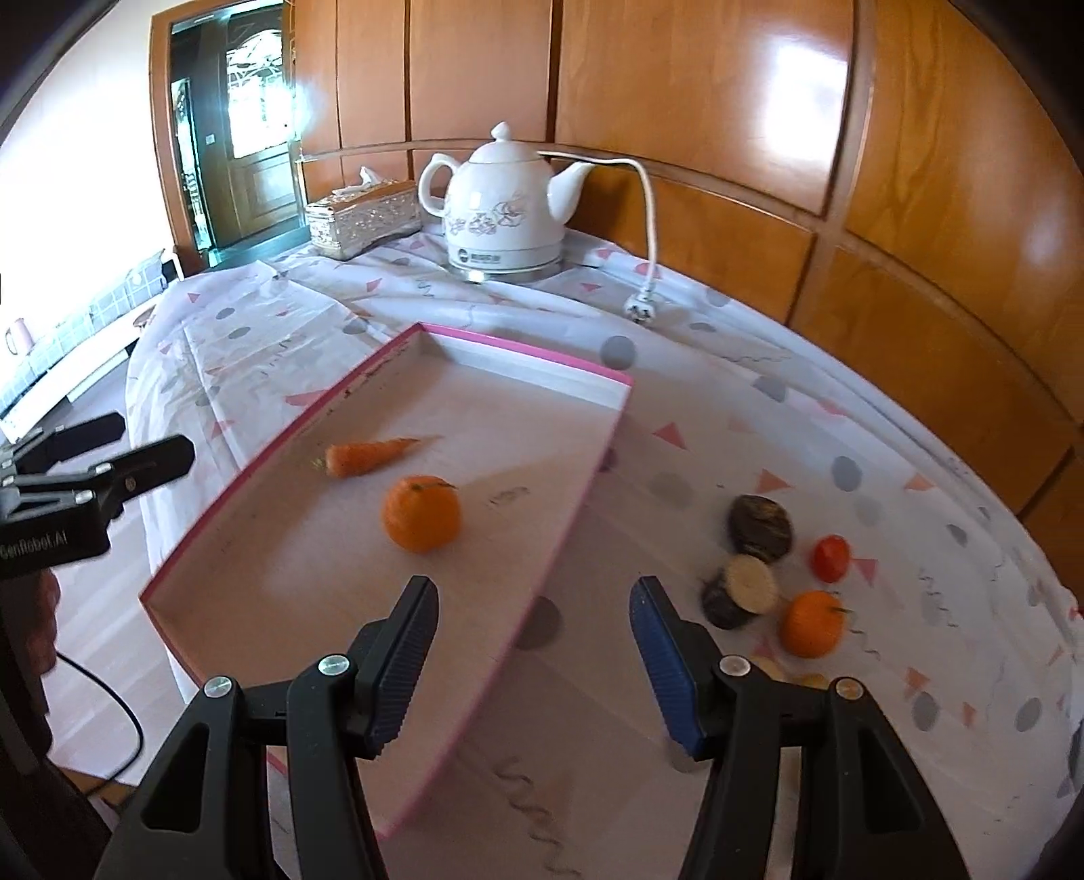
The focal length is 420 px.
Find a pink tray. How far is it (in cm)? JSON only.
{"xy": [291, 560], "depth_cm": 20.6}
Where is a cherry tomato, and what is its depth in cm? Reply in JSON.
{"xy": [830, 560], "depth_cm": 20.9}
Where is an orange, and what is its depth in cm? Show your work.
Position in the image: (419, 514)
Endpoints: (381, 514), (461, 514)
Span in pixels = 461 - 381 = 80 px
Real span ≈ 4.1 cm
Distance from the camera = focal length · real span / span in pixels = 420 · 4.1 / 80 = 21.5 cm
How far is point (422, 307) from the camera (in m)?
0.396
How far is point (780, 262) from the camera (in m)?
0.348
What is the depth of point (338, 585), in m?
0.199
